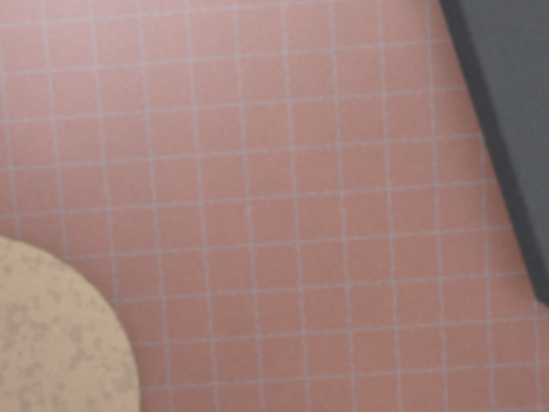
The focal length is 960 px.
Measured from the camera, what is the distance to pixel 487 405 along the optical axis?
30.3 cm

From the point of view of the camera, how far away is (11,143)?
0.293 meters

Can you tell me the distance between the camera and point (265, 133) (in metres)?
0.295

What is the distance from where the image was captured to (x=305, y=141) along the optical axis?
0.969 feet

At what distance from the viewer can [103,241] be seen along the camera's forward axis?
0.971ft

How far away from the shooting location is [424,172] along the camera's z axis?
297 mm

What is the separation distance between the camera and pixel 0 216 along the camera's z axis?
295 mm

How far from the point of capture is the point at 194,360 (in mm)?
299

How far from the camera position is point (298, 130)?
29.5 cm
